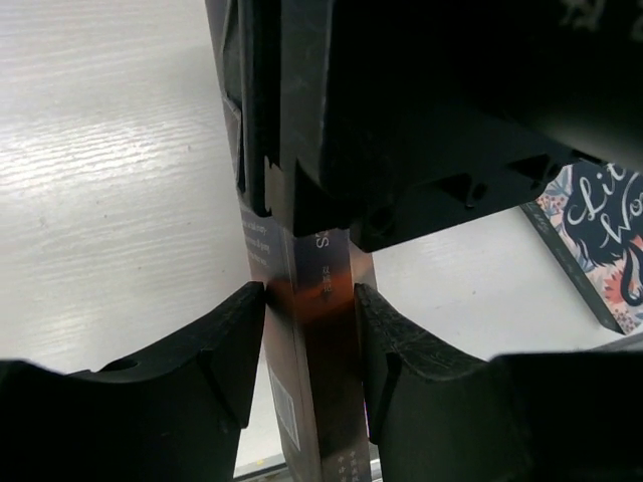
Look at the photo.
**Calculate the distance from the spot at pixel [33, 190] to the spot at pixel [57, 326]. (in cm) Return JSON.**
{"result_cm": 7.9}

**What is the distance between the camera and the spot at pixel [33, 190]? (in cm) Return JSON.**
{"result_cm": 21.2}

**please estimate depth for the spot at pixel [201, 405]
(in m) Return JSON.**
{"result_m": 0.073}

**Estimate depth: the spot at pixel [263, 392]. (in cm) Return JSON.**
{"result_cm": 26.4}

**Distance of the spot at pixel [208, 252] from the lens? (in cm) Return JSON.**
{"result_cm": 23.9}

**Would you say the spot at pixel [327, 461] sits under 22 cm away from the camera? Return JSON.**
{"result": true}

